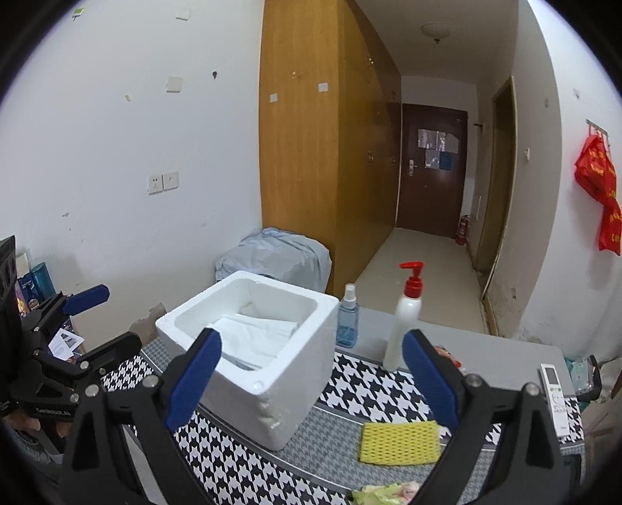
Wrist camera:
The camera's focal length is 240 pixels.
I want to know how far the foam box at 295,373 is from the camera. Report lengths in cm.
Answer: 22.8
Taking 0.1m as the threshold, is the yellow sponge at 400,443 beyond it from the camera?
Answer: yes
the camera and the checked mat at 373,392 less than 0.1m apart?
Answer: no
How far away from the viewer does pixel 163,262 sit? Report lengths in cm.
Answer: 107.6
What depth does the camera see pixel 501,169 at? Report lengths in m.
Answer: 1.765
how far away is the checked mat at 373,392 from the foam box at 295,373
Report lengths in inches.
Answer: 7.5
